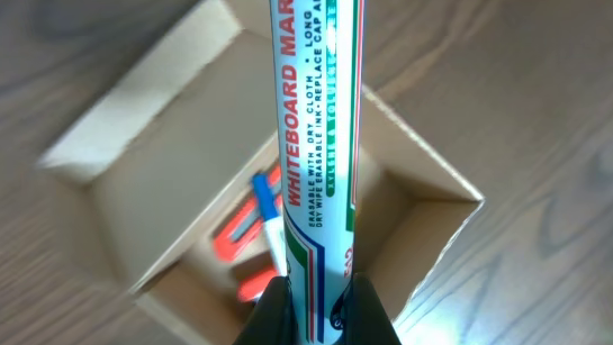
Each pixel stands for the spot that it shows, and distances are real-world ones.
Query: How far is it from the spot at pixel (x=411, y=243) over to the spot at pixel (x=528, y=187)? A rough figure will do.
Result: 16 cm
Query: Of the spot at pixel (x=66, y=266) and the spot at pixel (x=528, y=187), which has the smaller depth?
Result: the spot at pixel (x=66, y=266)
Query: As seen in the photo, which lies farther from the camera: the spot at pixel (x=580, y=62) or the spot at pixel (x=411, y=243)?
Result: the spot at pixel (x=580, y=62)
Query: What's the distance from my viewpoint to the spot at pixel (x=251, y=239)? A rough figure will do.
Result: 32 cm
Query: In terms of distance from the camera, does the spot at pixel (x=596, y=151) exceed the spot at pixel (x=298, y=297)?
Result: yes
Query: Tell me how far it is between the spot at pixel (x=580, y=62) and the spot at pixel (x=66, y=266). A rough figure will do.
Result: 53 cm
Query: Compute the norm of the vector from the spot at pixel (x=596, y=151) to the spot at pixel (x=251, y=239). A rough figure will do.
Result: 37 cm
